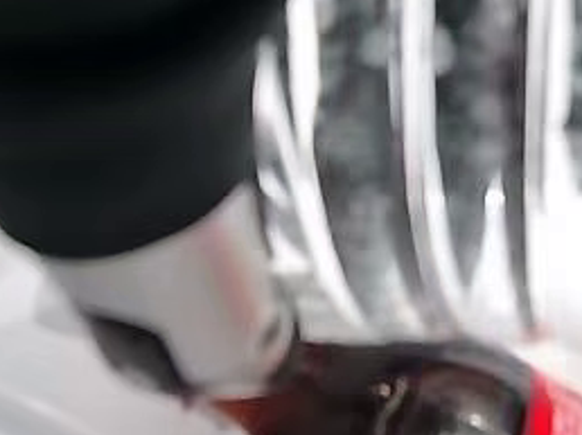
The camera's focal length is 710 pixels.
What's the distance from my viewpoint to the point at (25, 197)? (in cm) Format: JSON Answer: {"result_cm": 8.7}
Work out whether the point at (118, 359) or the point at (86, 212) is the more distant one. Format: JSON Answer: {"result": "point at (118, 359)"}
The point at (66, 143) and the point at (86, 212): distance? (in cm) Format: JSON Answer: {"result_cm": 1.2}
